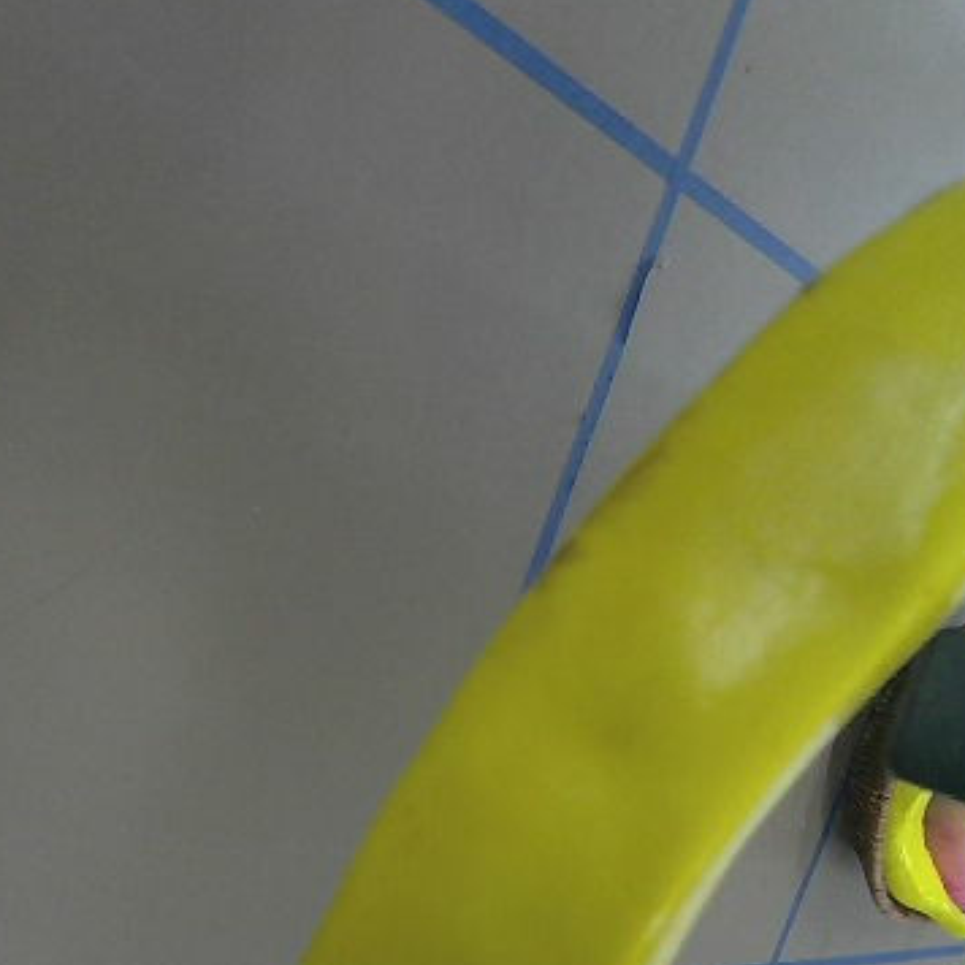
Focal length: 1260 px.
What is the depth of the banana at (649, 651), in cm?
12.2
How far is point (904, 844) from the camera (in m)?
0.804
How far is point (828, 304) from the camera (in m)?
0.133
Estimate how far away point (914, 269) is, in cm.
13.0
